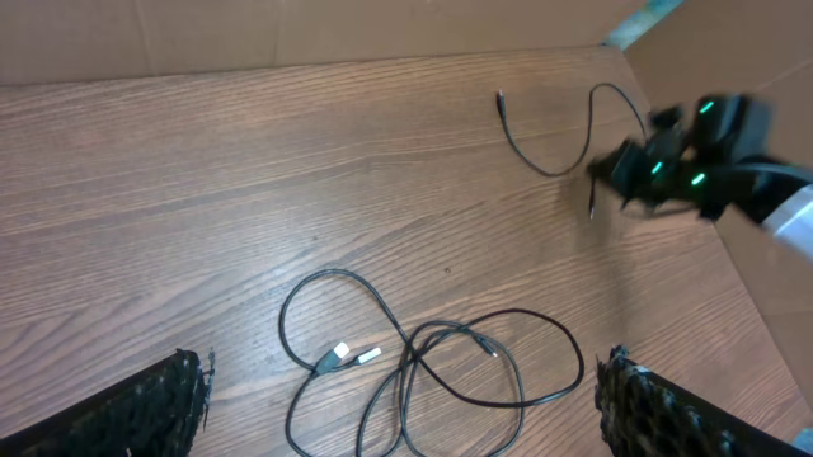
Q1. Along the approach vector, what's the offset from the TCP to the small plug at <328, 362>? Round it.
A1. Roughly 11 inches

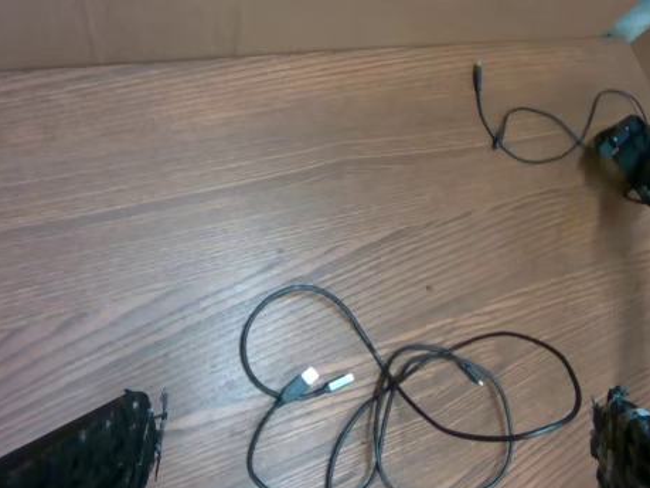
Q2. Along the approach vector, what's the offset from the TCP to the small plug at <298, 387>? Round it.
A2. Roughly 11 inches

